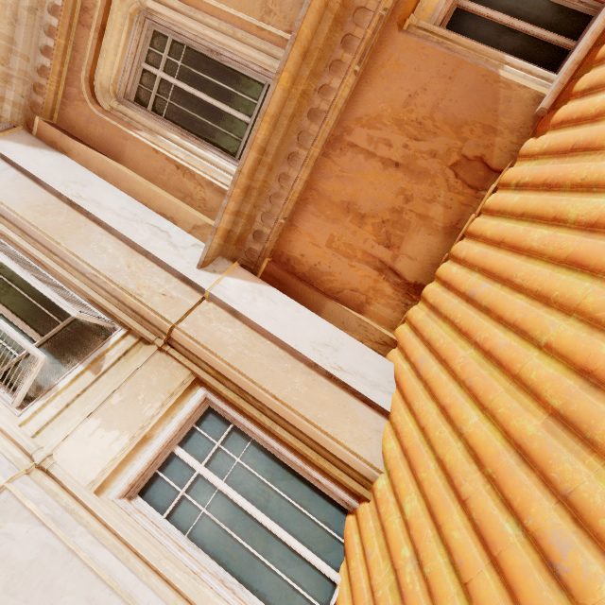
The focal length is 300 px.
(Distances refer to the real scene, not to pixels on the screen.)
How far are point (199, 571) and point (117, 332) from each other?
7.84ft

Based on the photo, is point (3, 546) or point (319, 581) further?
point (319, 581)

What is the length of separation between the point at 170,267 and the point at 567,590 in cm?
387

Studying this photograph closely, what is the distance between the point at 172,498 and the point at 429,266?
346cm

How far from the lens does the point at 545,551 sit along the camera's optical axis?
4.85ft

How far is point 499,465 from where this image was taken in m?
1.84

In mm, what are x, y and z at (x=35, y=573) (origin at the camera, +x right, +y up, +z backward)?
(-1857, -1883, -2104)

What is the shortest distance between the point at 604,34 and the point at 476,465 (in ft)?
12.1

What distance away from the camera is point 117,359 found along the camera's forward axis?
10.4ft

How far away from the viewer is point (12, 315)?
3424 mm

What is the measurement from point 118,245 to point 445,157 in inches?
150

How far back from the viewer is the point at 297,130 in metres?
3.35

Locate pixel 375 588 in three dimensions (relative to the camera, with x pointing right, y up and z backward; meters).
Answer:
(0.55, -2.15, -2.28)

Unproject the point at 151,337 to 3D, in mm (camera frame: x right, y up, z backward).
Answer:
(-1620, -381, -3250)

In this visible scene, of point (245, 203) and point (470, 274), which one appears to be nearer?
point (470, 274)

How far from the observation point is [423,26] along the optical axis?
3.09 metres

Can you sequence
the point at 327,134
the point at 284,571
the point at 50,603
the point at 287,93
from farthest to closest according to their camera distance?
the point at 327,134, the point at 287,93, the point at 284,571, the point at 50,603

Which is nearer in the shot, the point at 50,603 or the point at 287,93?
the point at 50,603

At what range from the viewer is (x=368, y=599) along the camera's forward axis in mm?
2326

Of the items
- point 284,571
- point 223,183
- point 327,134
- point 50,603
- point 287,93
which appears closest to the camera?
point 50,603

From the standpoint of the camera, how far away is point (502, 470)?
71.4 inches

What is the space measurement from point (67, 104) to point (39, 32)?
0.84 m

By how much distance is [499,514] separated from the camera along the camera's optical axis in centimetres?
174
